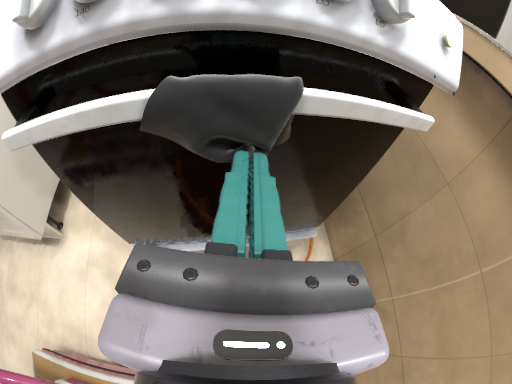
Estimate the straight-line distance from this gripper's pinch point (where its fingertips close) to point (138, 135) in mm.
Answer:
136

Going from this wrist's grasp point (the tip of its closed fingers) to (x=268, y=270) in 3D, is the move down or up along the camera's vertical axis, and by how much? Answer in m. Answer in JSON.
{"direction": "down", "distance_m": 0.049}

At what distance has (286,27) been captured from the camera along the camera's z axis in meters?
0.105

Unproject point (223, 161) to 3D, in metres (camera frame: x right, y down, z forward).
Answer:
(-0.026, -0.025, 0.165)

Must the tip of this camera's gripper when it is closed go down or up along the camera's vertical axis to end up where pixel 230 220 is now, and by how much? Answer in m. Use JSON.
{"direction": "down", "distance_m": 0.038}

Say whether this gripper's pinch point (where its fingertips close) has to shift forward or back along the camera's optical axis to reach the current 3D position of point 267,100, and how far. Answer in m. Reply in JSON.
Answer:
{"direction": "back", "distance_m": 0.035}

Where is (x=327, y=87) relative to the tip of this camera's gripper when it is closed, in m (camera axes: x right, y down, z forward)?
(0.080, -0.084, 0.021)

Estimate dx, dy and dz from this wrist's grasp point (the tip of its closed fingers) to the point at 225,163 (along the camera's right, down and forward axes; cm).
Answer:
(-2.2, 0.0, 1.2)

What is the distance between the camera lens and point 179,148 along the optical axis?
0.757ft

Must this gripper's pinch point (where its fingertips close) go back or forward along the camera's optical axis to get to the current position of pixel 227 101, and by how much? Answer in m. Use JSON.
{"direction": "back", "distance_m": 0.039}

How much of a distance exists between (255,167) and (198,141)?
0.152 feet

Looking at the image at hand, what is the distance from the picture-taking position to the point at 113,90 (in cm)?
14.4

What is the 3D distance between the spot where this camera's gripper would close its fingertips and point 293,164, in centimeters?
14.5

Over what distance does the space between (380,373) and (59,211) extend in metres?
1.561

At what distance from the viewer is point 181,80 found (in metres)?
0.117

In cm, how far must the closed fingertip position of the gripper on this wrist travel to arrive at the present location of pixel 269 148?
2.0

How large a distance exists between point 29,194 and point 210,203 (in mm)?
812

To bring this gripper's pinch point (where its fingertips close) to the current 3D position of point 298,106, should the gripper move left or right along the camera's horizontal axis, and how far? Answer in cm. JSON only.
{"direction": "right", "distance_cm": 3.8}

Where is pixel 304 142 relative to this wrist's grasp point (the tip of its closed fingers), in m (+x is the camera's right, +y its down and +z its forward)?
(0.068, -0.040, 0.093)

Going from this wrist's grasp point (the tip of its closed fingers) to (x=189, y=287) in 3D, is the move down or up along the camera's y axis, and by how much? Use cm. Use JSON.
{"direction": "down", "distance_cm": 5.1}
